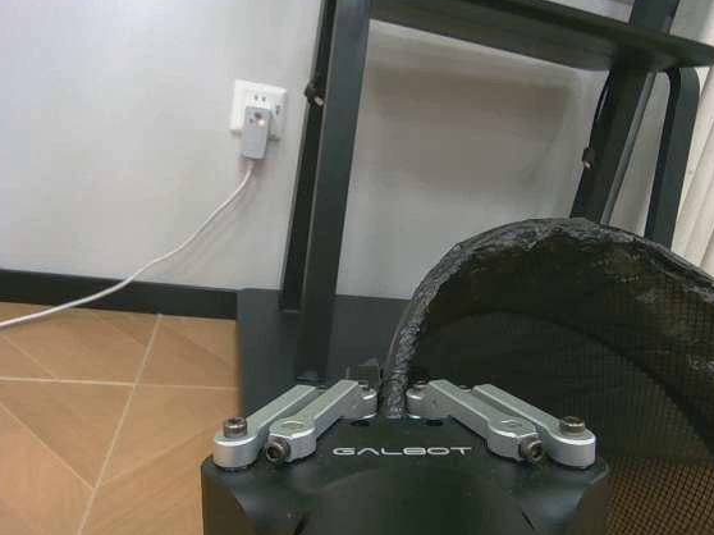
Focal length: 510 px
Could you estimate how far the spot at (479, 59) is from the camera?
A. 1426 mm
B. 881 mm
B

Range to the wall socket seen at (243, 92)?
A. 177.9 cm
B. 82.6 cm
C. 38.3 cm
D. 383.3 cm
B

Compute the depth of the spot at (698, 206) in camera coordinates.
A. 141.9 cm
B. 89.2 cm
B

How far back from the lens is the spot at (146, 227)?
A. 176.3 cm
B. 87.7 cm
B

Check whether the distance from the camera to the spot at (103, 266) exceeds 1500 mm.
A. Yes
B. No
B

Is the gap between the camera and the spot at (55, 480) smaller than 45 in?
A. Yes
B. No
A

